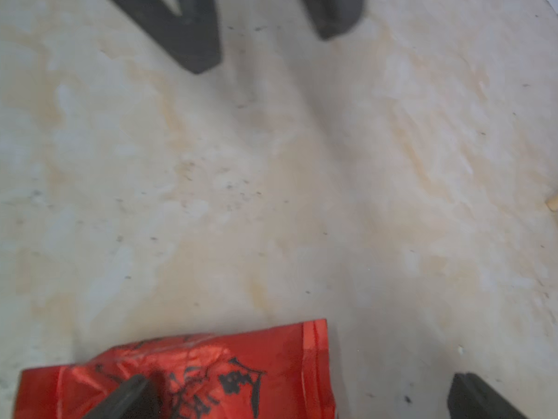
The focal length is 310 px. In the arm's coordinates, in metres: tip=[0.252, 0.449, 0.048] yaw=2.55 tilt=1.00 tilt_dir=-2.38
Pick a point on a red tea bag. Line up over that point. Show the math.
Red tea bag: at (234, 384)
Where the gripper would land: (298, 381)
Offset right in the picture ≈ -0.022 m
Offset up in the picture ≈ -0.001 m
Picture right, in the arm's axes = (cos(yaw), sin(yaw)) = (cos(2.55), sin(2.55)) = (-0.830, 0.558)
Picture up, in the arm's axes = (-sin(yaw), cos(yaw)) = (-0.558, -0.830)
Move = offset right × picture right + offset up × picture up = -0.022 × (-0.830, 0.558) + (-0.001) × (-0.558, -0.830) = (0.019, -0.011) m
Goal = tip + move = (0.252, 0.449) + (0.019, -0.011) = (0.271, 0.438) m
Distance to move = √(0.019² + (-0.011)²) = 0.022 m
Already lined up (within 0.02 m)? 0.022 ≥ 0.02, so no
